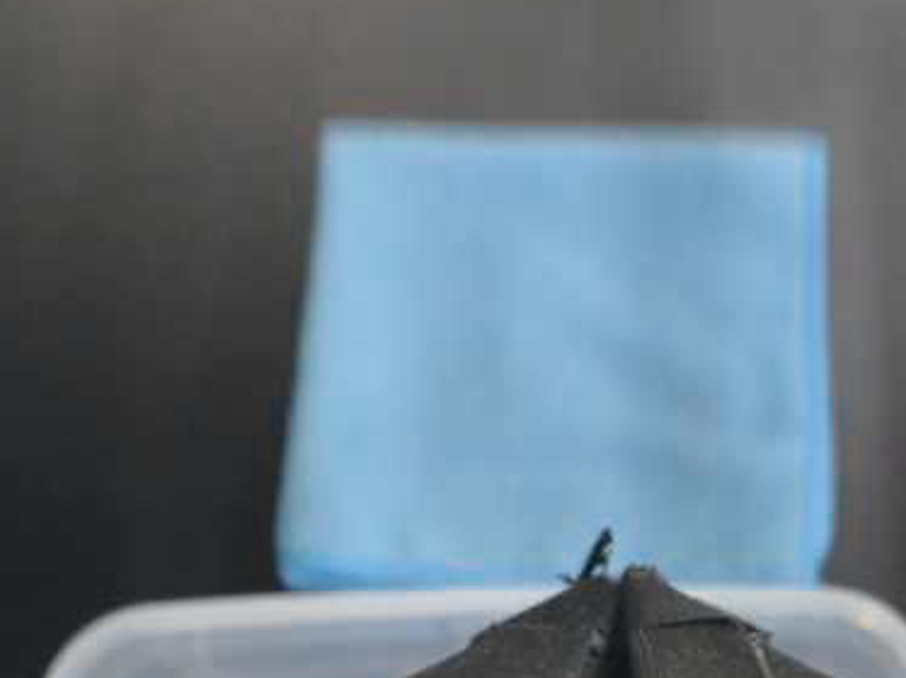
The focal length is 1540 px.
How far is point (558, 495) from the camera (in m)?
0.428
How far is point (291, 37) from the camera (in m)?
0.508
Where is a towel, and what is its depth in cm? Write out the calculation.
Location: (558, 359)
Edge pixels: (299, 357), (829, 357)
Apparent span = 829 - 299 = 530 px
Physical span: about 15.4 cm
Depth = focal length * physical span / apparent span = 1540 * 15.4 / 530 = 44.7 cm
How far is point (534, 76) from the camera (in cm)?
50.0
